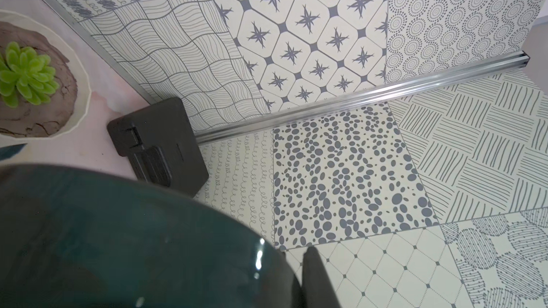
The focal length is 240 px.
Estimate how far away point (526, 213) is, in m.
0.443
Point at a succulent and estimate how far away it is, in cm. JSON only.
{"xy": [27, 74], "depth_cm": 26.6}
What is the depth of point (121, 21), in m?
0.494
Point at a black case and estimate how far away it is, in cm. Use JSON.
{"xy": [153, 136], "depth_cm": 51.6}
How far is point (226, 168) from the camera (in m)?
0.707
